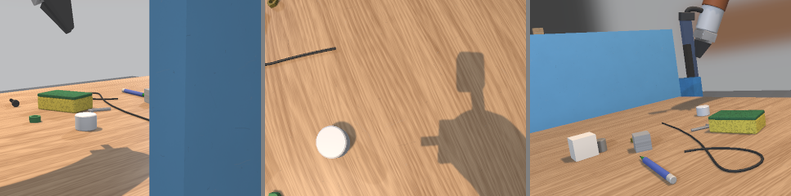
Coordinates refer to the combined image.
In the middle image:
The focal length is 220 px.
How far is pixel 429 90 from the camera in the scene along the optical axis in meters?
0.275

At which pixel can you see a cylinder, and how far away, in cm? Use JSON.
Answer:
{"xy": [333, 142], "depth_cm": 23.3}

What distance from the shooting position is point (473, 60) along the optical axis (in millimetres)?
287

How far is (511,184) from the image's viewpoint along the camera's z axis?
0.250m

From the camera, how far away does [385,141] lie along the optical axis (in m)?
0.259
